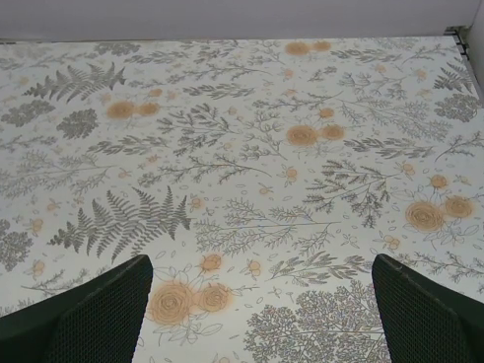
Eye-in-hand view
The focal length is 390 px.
the floral cloth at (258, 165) along-axis distance ahead of gripper: 10.6 inches
sideways move to the floral cloth: left by 0.3 inches
